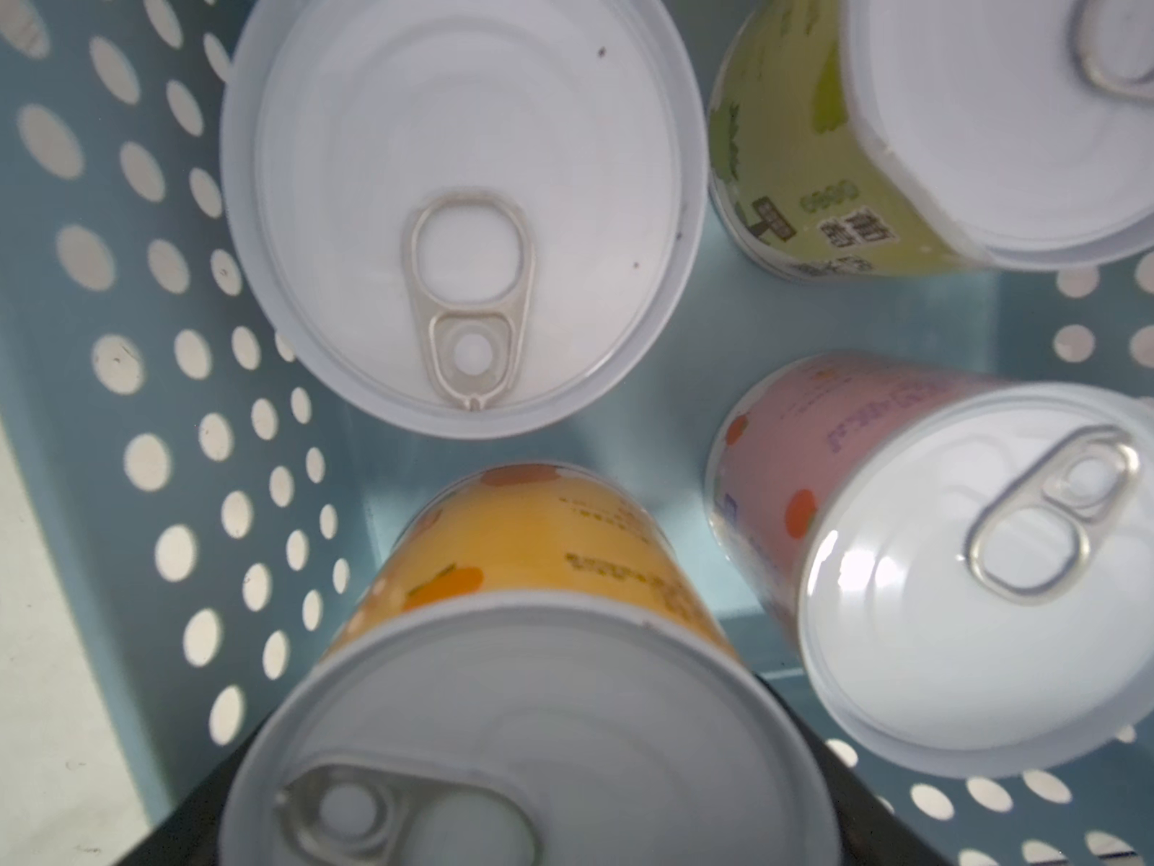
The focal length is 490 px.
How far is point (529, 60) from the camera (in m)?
0.074
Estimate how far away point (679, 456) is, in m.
0.149
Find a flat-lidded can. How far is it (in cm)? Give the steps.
Location: (961, 525)
Endpoints: (933, 772), (988, 377)
Size in pixels = sqrt((988 - 933)^2 + (772 - 377)^2) = 399 px
True size ≈ 7.6 cm
Depth = focal length * true size / size in pixels = 490 * 7.6 / 399 = 9.3 cm
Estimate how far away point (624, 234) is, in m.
0.080
